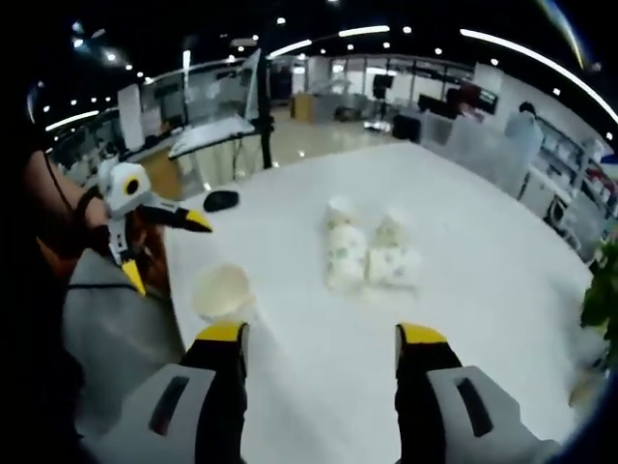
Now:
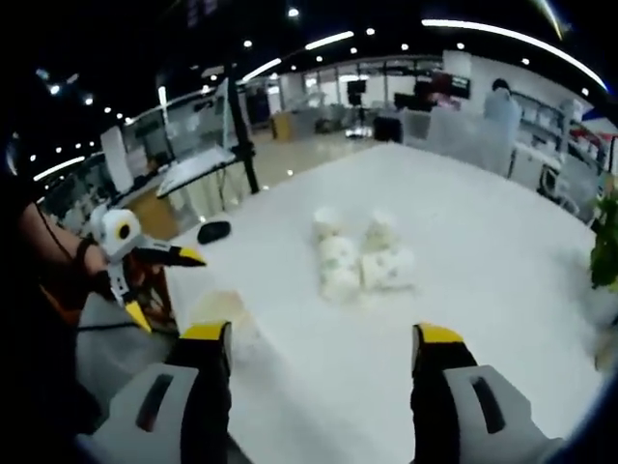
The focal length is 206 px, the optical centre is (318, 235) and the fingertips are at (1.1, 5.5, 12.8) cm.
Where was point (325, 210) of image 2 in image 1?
[340, 198]
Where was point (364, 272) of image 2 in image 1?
[370, 266]
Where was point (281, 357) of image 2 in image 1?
[277, 343]
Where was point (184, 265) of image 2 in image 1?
[189, 229]
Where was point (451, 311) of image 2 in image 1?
[447, 319]
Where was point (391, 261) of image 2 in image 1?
[399, 260]
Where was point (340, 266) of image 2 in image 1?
[348, 256]
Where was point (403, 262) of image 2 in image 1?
[410, 262]
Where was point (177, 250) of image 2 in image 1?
[184, 213]
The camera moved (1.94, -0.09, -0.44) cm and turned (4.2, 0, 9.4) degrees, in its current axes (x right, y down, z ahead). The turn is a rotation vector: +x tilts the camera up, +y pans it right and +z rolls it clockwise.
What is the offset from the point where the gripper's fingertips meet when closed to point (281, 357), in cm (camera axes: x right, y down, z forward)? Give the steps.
Same point in image 1: (277, 343)
Lens distortion: too large to triangulate
Depth ≈ 23.9 cm
Right of the camera ≈ -5.0 cm
Down from the camera ≈ 16.4 cm
Offset = (right, down, depth) − fingertips = (-5.0, 16.4, 23.9) − (1.1, 5.5, 12.8) = (-6.1, 10.9, 11.1) cm
Would the fingertips close on that exact spot? no
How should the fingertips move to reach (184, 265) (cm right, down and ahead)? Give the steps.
Same point in image 1: (189, 229)
Lens distortion: too large to triangulate
Depth ≈ 25.6 cm
Right of the camera ≈ -19.9 cm
Down from the camera ≈ 4.5 cm
Offset = (right, down, depth) − fingertips = (-19.9, 4.5, 25.6) − (1.1, 5.5, 12.8) = (-21.0, -1.0, 12.8) cm
Would the fingertips close on that exact spot? no
